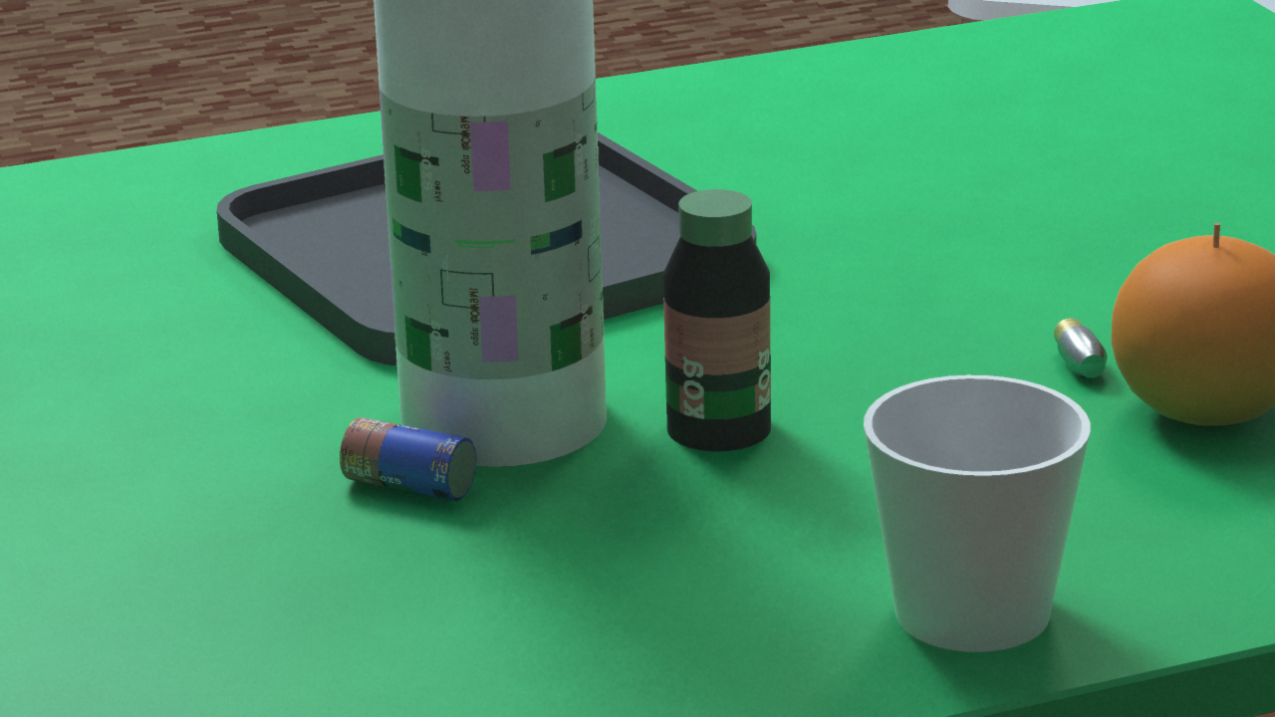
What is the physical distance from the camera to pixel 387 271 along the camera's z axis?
148.9cm

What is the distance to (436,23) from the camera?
1231mm

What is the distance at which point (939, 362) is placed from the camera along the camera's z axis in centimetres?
139.0

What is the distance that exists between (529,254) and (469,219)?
0.094 feet

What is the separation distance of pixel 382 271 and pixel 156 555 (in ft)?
0.912

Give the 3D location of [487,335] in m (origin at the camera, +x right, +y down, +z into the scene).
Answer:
(-0.061, -0.010, 1.284)

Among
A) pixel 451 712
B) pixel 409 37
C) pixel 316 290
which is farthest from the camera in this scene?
pixel 316 290

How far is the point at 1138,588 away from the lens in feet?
3.951

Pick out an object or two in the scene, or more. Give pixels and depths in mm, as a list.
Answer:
- battery [407, 458]: 1275 mm
- plug [1080, 349]: 1364 mm

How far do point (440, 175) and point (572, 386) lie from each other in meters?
0.111

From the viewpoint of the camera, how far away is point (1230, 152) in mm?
1606

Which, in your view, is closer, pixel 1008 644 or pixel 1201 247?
pixel 1008 644

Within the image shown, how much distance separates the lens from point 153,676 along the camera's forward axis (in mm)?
1163

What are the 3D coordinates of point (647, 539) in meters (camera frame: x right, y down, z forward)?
(0.004, 0.072, 1.249)

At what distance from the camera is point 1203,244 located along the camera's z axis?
4.292 feet

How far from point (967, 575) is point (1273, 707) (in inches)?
5.15

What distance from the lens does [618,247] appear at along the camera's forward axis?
1.508 meters

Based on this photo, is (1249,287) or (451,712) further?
(1249,287)
